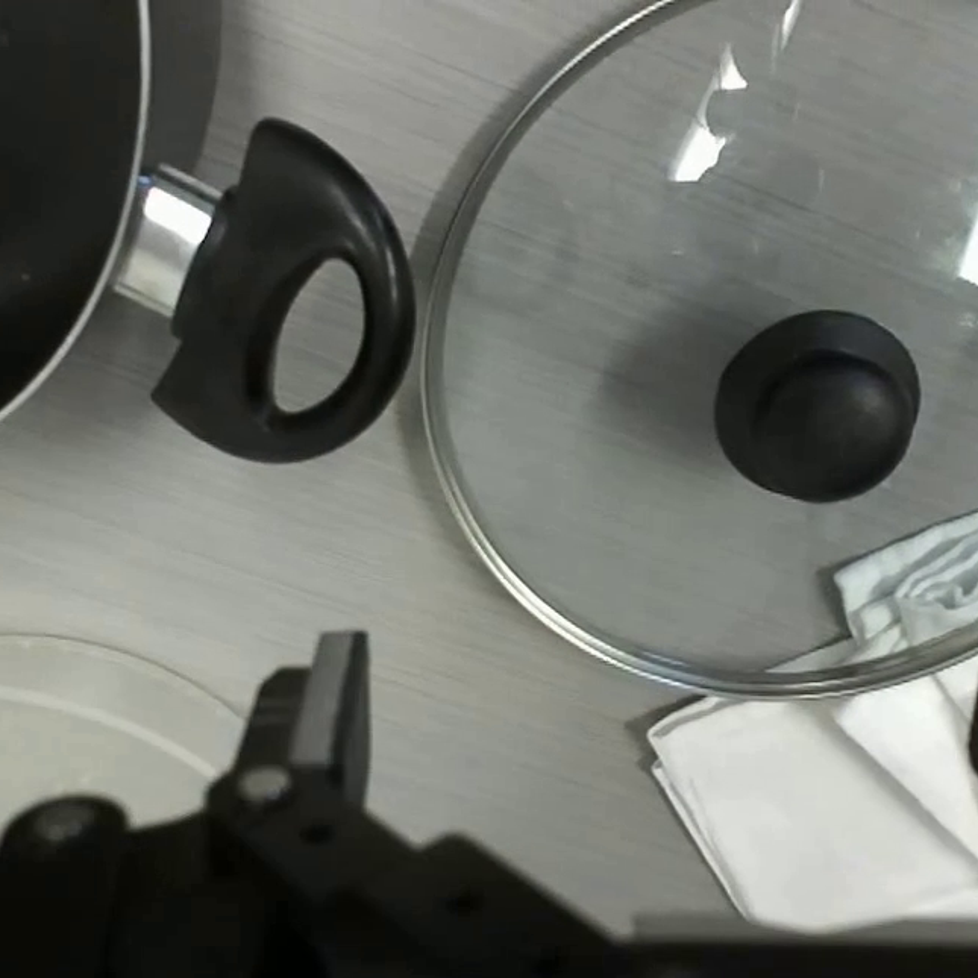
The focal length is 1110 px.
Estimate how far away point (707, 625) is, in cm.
42.2
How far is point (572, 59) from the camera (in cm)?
32.3
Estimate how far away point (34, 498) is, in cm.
41.5
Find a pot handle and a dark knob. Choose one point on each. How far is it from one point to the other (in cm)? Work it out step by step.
Pot handle: pixel (299, 217), depth ≈ 25.1 cm
Dark knob: pixel (818, 399), depth ≈ 30.9 cm
Difference in the image plane ≈ 14.0 cm
Depth difference = 30.9 − 25.1 = 5.8 cm
Total distance = √(difference in the image plane² + depth difference²) = √(14.0² + 5.8²) = 15.2 cm
